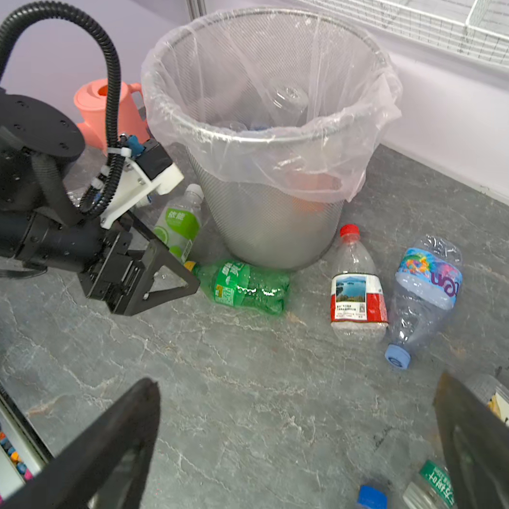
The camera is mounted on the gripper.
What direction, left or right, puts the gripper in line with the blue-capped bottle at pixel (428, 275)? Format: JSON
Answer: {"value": "right"}
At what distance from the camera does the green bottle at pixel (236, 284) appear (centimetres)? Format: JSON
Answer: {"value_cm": 45}
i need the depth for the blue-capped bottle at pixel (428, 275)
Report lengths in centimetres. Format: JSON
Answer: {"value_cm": 47}
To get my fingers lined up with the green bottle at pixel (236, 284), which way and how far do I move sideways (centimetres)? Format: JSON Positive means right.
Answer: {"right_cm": -8}
